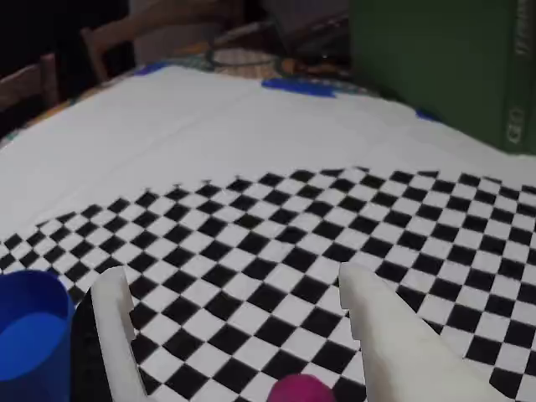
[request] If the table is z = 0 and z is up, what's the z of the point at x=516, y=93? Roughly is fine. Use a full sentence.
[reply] Relative to the table, the height of the point at x=516, y=93 is 0.07 meters.
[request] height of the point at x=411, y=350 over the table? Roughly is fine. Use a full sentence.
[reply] Measured up from the table, the point at x=411, y=350 is at 0.15 meters.
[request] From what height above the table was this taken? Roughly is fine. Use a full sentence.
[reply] The lens's height over the table is 0.21 meters.
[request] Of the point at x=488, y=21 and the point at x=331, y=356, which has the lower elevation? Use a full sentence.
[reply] Of the point at x=488, y=21 and the point at x=331, y=356, the point at x=331, y=356 is lower.
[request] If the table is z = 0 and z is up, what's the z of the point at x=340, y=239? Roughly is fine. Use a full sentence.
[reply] Relative to the table, the height of the point at x=340, y=239 is 0.00 meters.
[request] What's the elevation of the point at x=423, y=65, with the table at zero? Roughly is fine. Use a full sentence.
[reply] Relative to the table, the height of the point at x=423, y=65 is 0.06 meters.
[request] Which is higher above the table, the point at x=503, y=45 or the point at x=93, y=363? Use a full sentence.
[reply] Of the point at x=503, y=45 and the point at x=93, y=363, the point at x=93, y=363 is higher.
